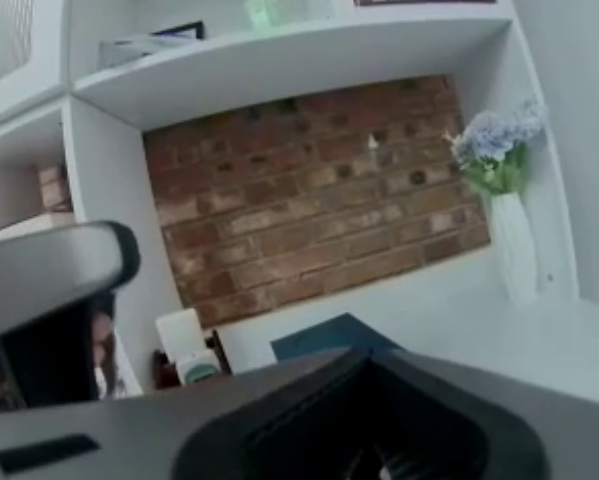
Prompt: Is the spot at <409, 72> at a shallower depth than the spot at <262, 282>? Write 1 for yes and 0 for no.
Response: 1

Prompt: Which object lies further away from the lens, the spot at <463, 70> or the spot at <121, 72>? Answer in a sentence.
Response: The spot at <463, 70> is the farther one.

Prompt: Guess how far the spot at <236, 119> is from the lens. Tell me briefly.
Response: Roughly 66.9 cm from the viewpoint.

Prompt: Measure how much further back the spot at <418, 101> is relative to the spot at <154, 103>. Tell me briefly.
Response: 16.8 cm behind.

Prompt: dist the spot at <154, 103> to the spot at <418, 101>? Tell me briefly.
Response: Just about 56.8 cm.

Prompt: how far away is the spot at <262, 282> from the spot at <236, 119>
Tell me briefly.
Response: Looks like 37.0 cm.

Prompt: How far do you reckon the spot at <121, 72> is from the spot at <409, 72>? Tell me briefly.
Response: Straight line: 52.9 cm.

